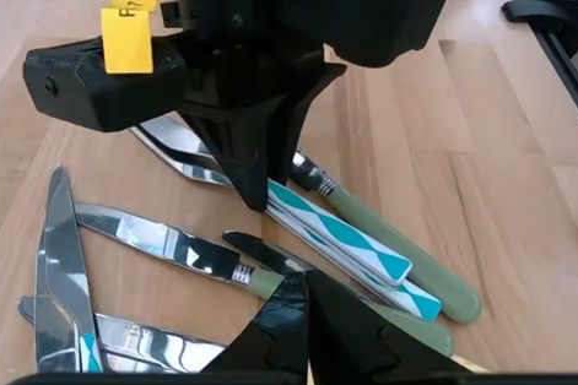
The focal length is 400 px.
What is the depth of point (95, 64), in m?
0.12
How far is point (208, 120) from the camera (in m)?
0.18
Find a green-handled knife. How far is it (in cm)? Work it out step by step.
Pixel: (158, 239)
Opposite edges: (171, 263), (183, 232)
Size in pixels = √((183 - 171)² + (263 - 232)²) = 33 px
Real size ≈ 1.8 cm
Depth = focal length × real size / size in pixels = 400 × 1.8 / 33 = 21.8 cm
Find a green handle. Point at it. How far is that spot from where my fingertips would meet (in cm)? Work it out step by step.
Where the fingertips would meet: at (301, 293), depth ≈ 11.0 cm
Green handle: at (431, 276), depth ≈ 20.2 cm
Forward = object depth - fingertip depth = 20.2 - 11.0 = 9.2 cm
Right of the fingertips ≈ 7.5 cm
Down from the fingertips ≈ 0.8 cm
Distance = √(forward² + right² + down²) = √(9.2² + 7.5² + 0.8²) = 11.9 cm
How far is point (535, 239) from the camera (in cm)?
23.0
